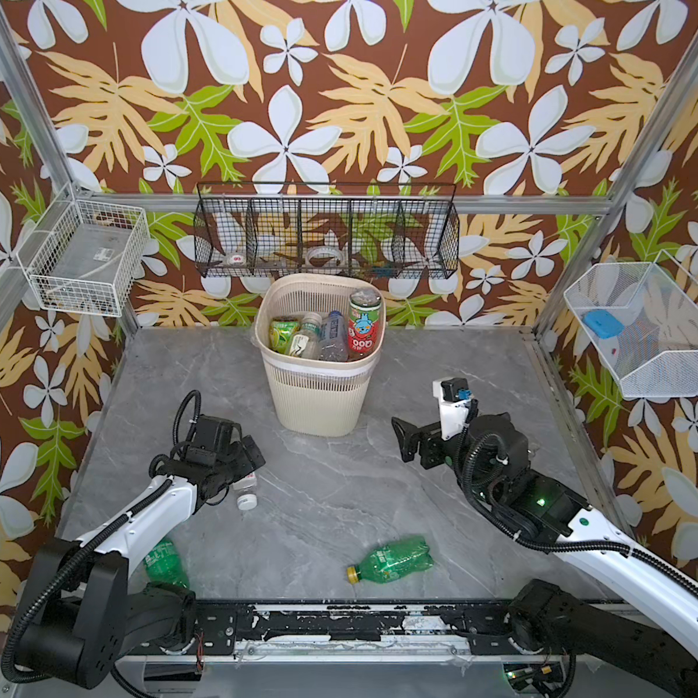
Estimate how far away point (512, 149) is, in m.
0.860
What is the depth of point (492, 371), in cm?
113.7
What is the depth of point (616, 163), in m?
0.896
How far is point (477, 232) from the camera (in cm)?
102.3
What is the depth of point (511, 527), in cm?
54.4
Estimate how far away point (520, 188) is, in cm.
93.5
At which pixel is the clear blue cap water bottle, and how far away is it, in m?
(333, 344), 0.847 m
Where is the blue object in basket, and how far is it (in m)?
(601, 322), 0.874 m
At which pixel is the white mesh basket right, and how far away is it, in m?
(655, 333), 0.834 m
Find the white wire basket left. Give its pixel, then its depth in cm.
(84, 255), 87.0 cm
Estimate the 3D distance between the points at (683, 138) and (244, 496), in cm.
107.7
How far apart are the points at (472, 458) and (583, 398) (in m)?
0.792
